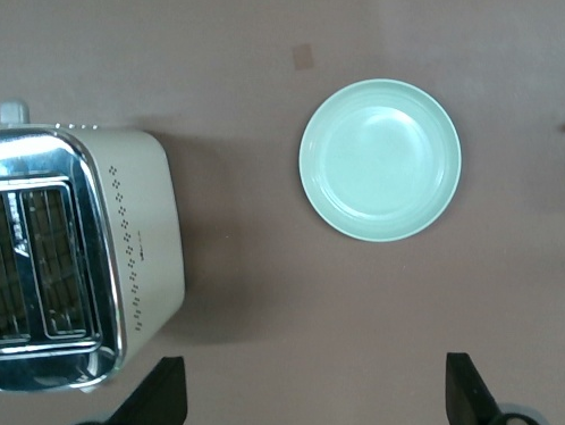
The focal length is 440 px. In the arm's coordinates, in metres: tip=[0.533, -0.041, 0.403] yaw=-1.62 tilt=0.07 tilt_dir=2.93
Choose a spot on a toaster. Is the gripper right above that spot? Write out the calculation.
Toaster: at (82, 264)
Where the gripper would land: (341, 198)
Offset right in the image: about -0.236 m
Offset up in the image: about -0.032 m
Image right, in the arm's axes = (cos(yaw), sin(yaw)) = (cos(-1.62), sin(-1.62)) = (-0.049, -0.999)
Image up, in the arm's axes = (-sin(yaw), cos(yaw)) = (0.999, -0.049)
Move = offset right * image right + offset up * image up = -0.236 * (-0.049, -0.999) + (-0.032) * (0.999, -0.049) = (-0.020, 0.237) m
Target = tip + move = (0.533, -0.041) + (-0.020, 0.237) = (0.513, 0.196) m
Distance to move = sqrt((-0.020)^2 + 0.237^2) = 0.238 m
Lined up (within 0.02 m)? 0.238 >= 0.02, so no
